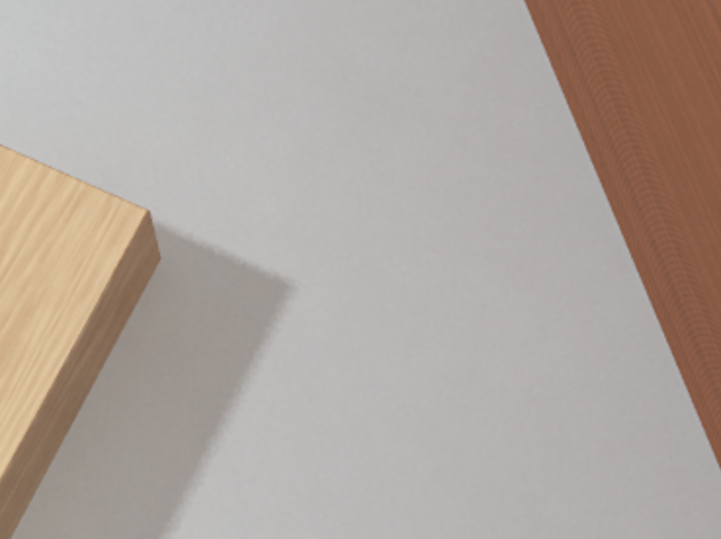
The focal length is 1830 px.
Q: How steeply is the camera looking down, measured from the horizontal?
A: 69 degrees
